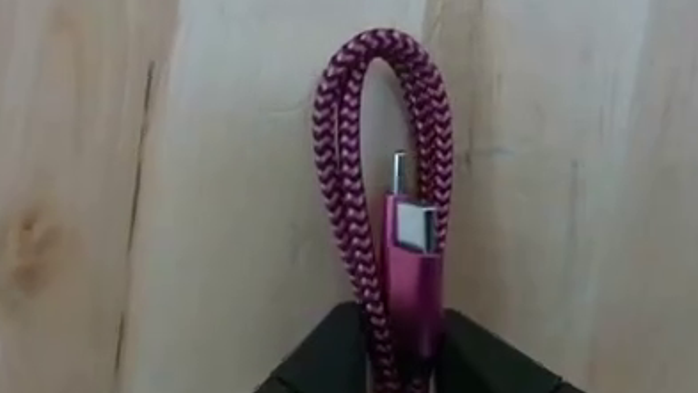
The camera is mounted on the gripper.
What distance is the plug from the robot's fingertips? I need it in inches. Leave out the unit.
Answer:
0.9
